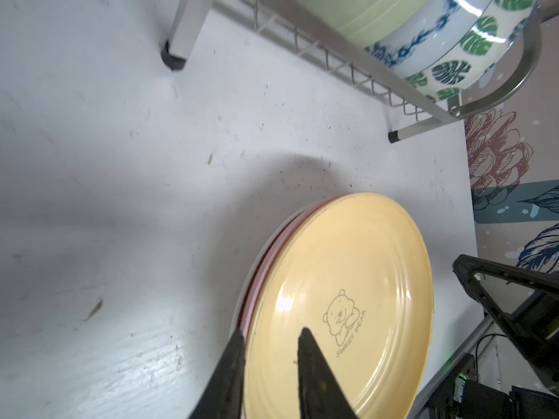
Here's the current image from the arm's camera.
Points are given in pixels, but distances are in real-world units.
[INFO] distance from the spot at (281, 87) to the spot at (429, 383): 45 centimeters
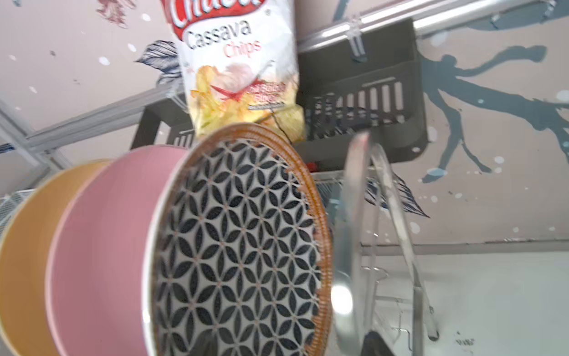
[INFO] distance from the spot at (240, 93) to the spot at (567, 294): 53 centimeters
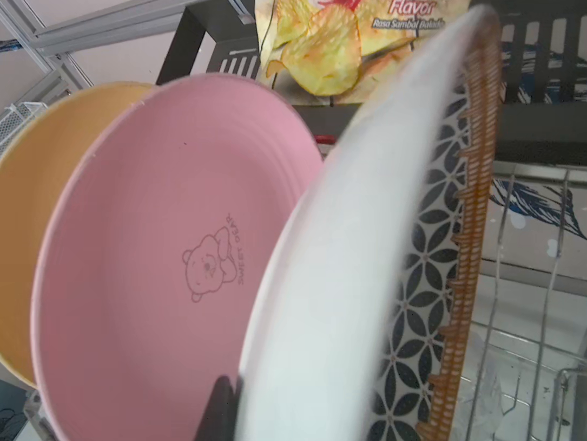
[INFO] distance from the spot at (163, 106) to the spot at (63, 80): 62 centimeters
